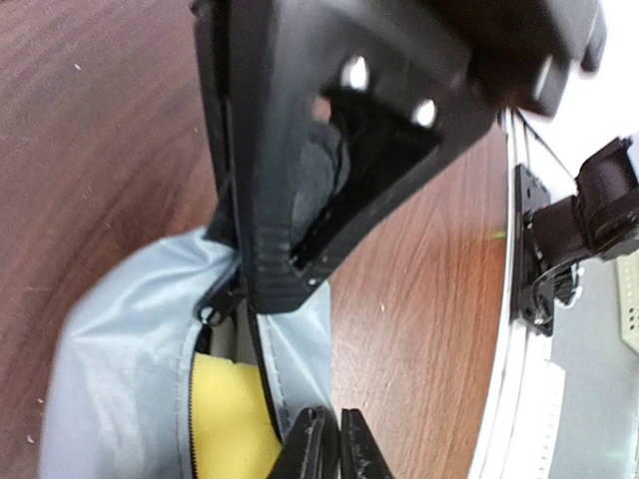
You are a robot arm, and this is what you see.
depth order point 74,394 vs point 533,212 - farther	point 533,212
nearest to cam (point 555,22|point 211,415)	point 555,22
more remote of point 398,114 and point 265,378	point 265,378
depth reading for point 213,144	78 mm
